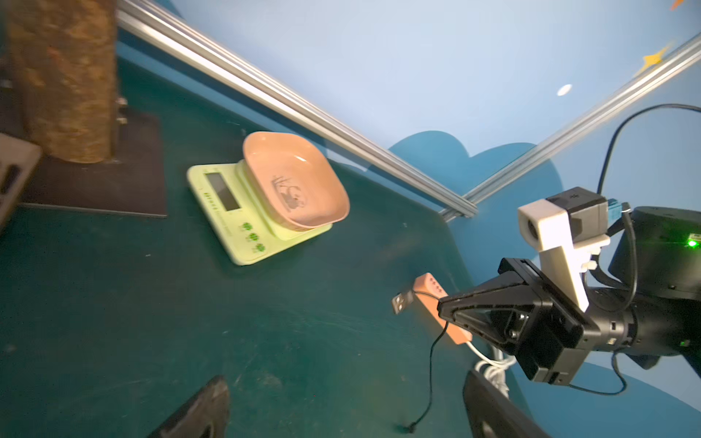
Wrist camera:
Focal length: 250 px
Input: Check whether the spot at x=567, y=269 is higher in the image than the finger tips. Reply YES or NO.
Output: YES.
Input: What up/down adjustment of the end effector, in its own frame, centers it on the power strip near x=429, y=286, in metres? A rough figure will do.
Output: down: 0.22
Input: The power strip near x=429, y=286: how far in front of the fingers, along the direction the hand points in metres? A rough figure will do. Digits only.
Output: 0.33
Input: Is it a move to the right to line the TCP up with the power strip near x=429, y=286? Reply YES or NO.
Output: YES.
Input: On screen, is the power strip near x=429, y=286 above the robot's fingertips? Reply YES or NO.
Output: YES.
